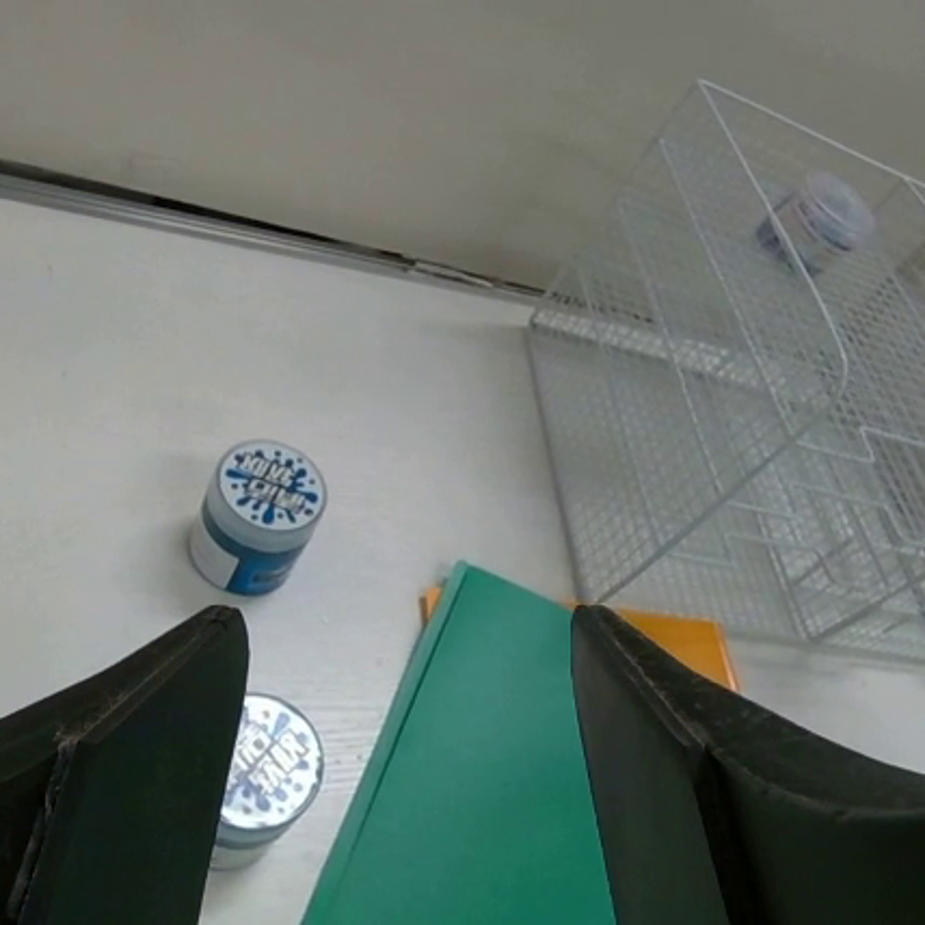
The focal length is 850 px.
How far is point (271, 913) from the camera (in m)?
0.41
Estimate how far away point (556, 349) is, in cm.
77.1
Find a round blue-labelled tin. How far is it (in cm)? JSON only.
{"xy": [266, 495], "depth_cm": 46.0}
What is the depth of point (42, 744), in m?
0.08
